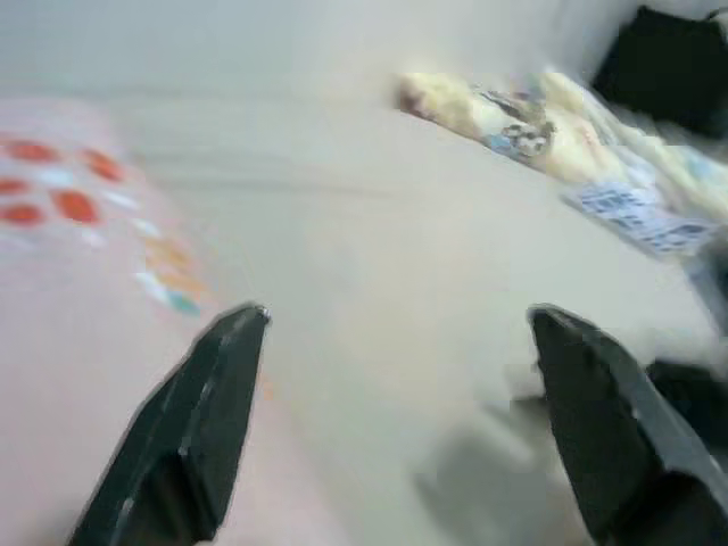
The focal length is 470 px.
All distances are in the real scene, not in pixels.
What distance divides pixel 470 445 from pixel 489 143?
73.3 centimetres

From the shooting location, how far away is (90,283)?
0.695 ft

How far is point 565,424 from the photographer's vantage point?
0.09 metres

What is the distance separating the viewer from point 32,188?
0.26 meters

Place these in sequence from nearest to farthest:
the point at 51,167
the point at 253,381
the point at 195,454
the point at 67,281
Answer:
the point at 195,454 → the point at 253,381 → the point at 67,281 → the point at 51,167

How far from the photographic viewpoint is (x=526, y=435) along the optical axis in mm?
326

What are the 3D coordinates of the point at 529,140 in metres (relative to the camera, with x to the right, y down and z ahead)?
(0.348, -0.283, 0.982)

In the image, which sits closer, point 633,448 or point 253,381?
point 633,448

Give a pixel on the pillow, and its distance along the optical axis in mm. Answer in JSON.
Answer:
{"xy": [68, 262], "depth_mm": 221}

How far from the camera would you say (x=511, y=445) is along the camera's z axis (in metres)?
0.32

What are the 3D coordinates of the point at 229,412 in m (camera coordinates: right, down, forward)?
(-0.025, 0.025, 0.084)

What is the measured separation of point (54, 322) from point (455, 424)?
0.813 feet

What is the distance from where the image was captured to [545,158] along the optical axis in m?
0.90

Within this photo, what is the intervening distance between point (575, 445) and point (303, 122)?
2.650 ft

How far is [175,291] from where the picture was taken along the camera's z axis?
24.0cm

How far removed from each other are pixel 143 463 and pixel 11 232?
22.5 cm

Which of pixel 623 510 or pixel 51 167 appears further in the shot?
pixel 51 167

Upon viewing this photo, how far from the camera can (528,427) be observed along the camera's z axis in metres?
0.33
